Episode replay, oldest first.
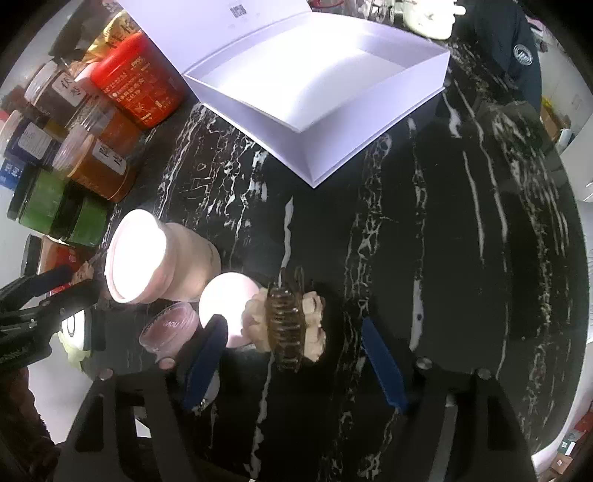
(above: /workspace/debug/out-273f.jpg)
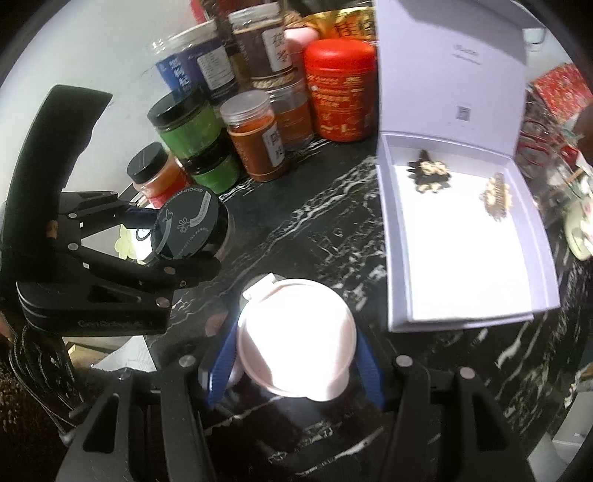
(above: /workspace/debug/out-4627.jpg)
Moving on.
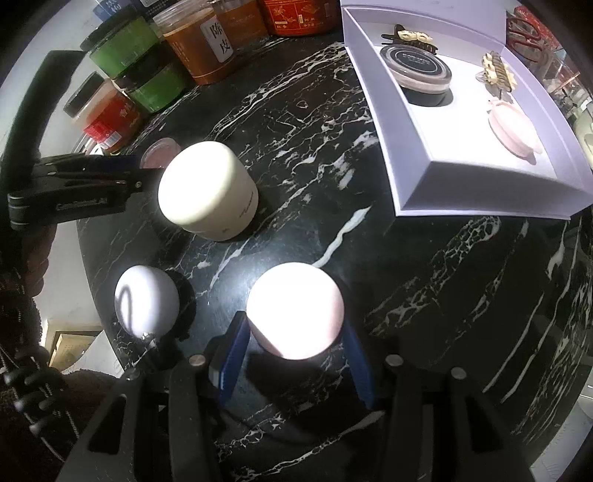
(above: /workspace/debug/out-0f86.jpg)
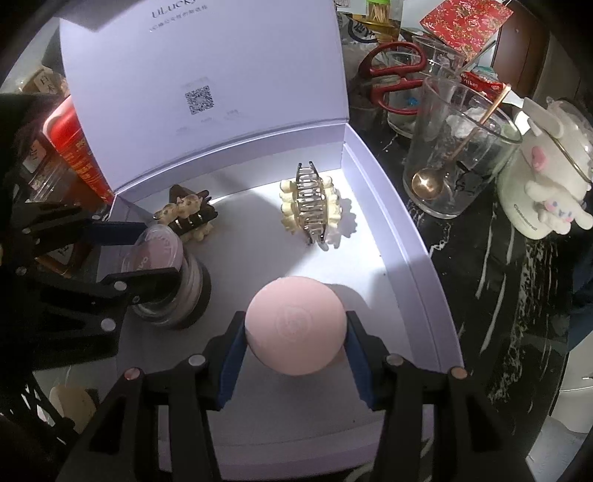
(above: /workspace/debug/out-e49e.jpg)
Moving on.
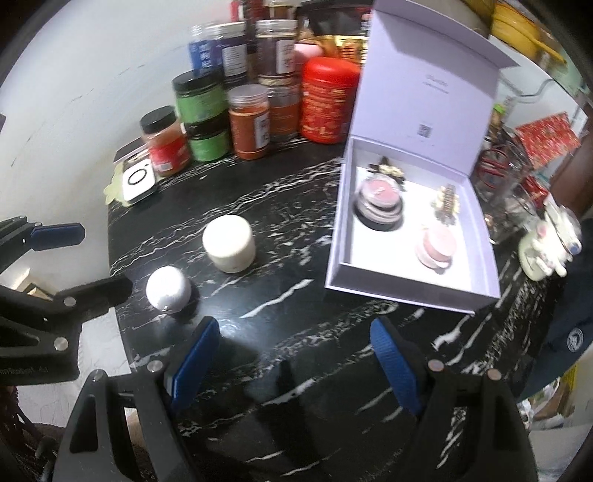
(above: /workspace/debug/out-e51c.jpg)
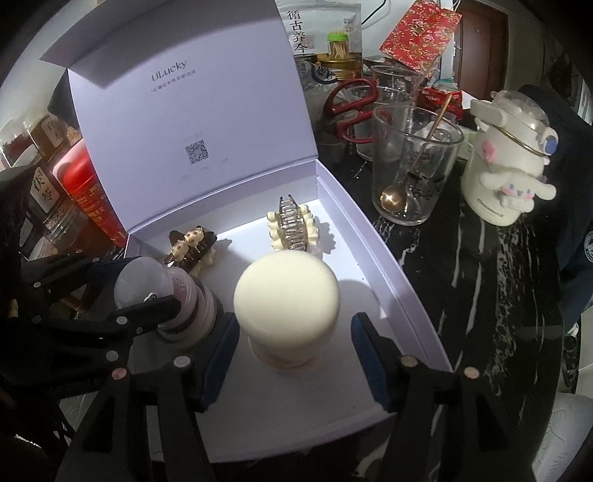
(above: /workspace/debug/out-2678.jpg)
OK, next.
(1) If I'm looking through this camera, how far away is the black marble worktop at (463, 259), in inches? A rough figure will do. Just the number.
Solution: 8
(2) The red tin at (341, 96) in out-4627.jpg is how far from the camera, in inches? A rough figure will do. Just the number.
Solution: 9
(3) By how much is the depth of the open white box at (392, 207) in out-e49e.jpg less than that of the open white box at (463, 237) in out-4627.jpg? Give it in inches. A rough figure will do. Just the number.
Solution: 4
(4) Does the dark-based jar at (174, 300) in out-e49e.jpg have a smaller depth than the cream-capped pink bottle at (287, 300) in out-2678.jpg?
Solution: No.
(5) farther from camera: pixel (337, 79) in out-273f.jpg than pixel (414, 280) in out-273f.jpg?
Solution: Yes.
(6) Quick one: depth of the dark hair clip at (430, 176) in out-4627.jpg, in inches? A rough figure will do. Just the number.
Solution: 9
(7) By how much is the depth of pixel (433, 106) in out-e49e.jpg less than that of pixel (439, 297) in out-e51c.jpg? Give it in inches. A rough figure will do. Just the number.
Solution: 5
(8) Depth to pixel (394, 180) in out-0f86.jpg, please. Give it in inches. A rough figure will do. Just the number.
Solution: 5
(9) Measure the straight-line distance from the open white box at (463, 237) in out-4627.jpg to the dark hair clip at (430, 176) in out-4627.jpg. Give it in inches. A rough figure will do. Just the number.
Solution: 3
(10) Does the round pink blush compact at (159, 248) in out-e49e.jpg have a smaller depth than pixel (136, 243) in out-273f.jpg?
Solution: No.
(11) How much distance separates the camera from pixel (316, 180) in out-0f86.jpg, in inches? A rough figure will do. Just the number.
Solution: 6
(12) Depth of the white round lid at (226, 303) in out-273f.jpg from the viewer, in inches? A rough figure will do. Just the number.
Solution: 6
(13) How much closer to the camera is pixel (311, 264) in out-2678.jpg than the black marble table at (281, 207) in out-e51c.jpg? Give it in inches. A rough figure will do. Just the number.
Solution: 8
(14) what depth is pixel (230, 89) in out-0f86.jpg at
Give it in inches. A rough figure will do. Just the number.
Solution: 7
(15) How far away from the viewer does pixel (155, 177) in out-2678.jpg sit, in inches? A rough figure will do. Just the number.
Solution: 7
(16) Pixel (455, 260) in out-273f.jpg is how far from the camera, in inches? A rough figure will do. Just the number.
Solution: 5
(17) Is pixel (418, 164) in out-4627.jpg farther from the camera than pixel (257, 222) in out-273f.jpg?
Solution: Yes.
